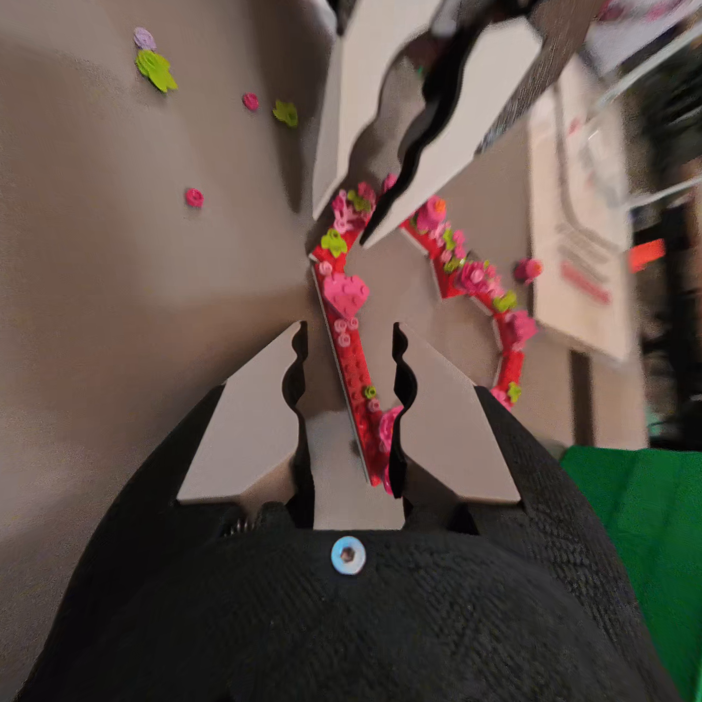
1. Give me the range from the camera to the spot at (x=510, y=196).
A: 10.9 in
B: 23.2 in
A
2. What's the distance from my viewpoint to the red strip at (x=353, y=364)?
A: 3.2 in
B: 6.5 in
B
3. I want to know how far the spot at (x=653, y=408) is from the camera.
A: 174.8 in
B: 322.3 in
C: 94.8 in
C
4. How far away from the viewer does the spot at (x=421, y=467) sit?
A: 0.8 in
B: 1.5 in
C: 0.4 in
D: 2.7 in
D
